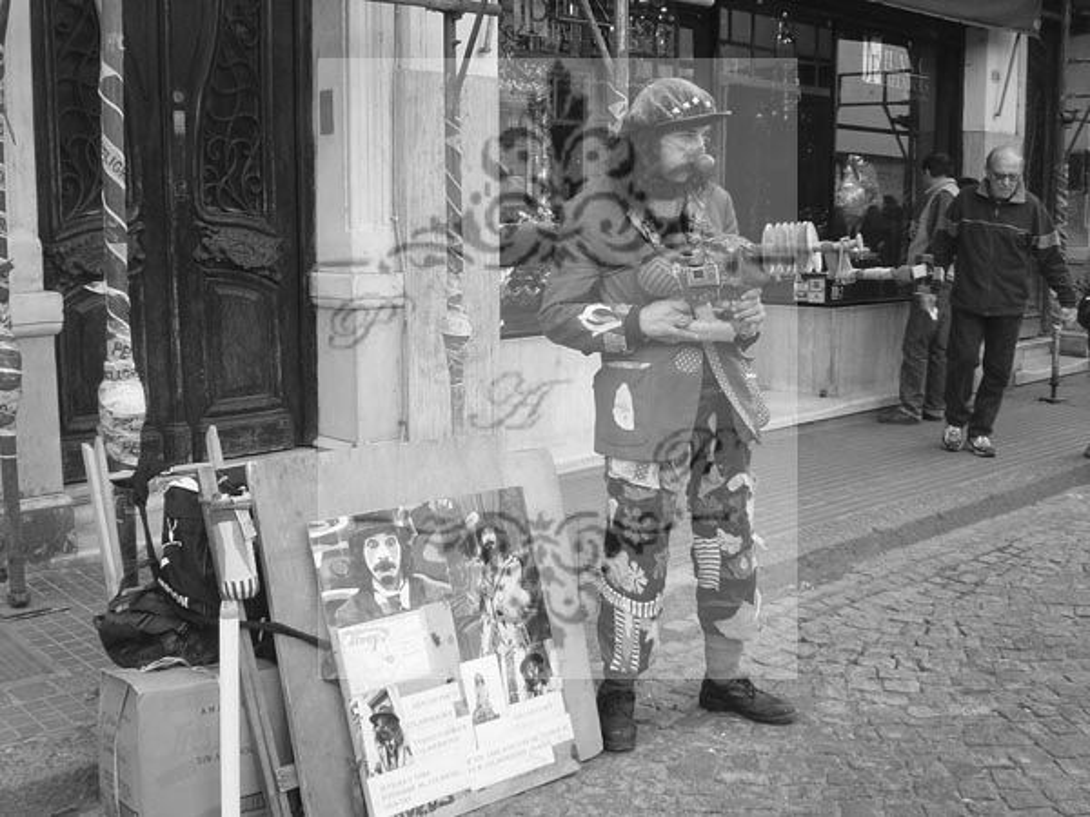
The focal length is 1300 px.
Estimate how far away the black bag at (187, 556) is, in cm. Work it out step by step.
Edge pixels: (181, 476), (209, 619)
Real span ≈ 37.0 cm
Apparent span = √((209 − 181)² + (619 − 476)²) = 146 px
Distance from the camera = focal length × real span ÷ apparent span = 1300 × 37.0 ÷ 146 = 329.5 cm
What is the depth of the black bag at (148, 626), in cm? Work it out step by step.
Edge pixels: (94, 626), (218, 626)
Real span ≈ 31.6 cm
Apparent span = 218 − 94 = 124 px
Distance from the camera = focal length × real span ÷ apparent span = 1300 × 31.6 ÷ 124 = 331.3 cm
